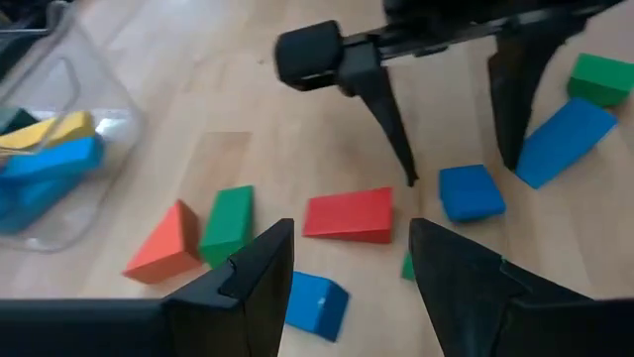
**Question:** If the red block at (347, 216) tows the long green block at (228, 234) behind it, which way is the pair heading in the image, left or right?
**Answer:** right

**Question:** Asked which side of the yellow block at (75, 128) the blue block at (580, 124) is on, which answer would be the truth, left or right?
**Answer:** right

**Question:** Which side of centre, left or right, is the only one the blue block at (580, 124) is absent from?
**Answer:** left

**Question:** To close the horizontal gap between the yellow block at (75, 128) and the gripper by moving only the gripper, should it be shifted left or right?
**Answer:** left

**Question:** If the next step is backing off from the long green block at (228, 234), which way, right or left in the camera image, should the gripper head?
**Answer:** right

**Question:** If paint floods the photo upward from the bottom, does the red block at (347, 216) stay clear of it longer than the yellow block at (75, 128)?
**Answer:** no

